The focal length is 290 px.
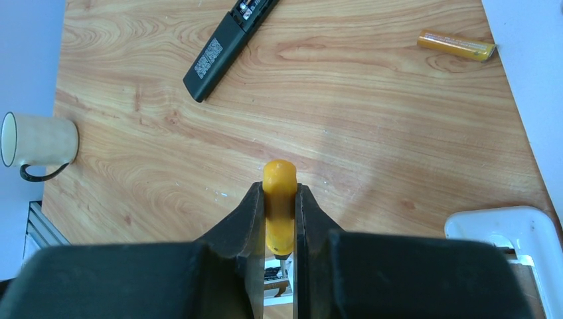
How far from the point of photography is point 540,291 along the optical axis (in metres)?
0.14

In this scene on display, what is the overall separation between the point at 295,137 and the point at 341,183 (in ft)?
0.18

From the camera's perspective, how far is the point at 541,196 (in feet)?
0.51

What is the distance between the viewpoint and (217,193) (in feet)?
0.98

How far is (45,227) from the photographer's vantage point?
590 millimetres

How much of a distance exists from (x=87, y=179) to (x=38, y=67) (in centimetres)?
29.4

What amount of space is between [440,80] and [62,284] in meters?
0.21

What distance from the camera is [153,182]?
0.37 metres

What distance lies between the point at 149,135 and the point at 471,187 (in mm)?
357

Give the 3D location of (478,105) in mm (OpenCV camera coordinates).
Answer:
(122, -32, 173)

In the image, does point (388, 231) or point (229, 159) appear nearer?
point (388, 231)

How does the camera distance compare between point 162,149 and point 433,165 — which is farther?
point 162,149

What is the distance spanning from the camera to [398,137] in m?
0.20

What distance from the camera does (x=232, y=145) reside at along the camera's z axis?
0.29 metres

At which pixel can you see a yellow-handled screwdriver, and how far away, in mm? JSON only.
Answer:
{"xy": [279, 189], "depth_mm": 125}

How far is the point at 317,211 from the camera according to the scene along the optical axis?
10.3 centimetres

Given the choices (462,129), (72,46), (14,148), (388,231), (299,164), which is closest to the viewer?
(462,129)

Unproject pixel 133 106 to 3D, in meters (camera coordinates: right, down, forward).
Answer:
(-0.206, -0.074, 0.402)
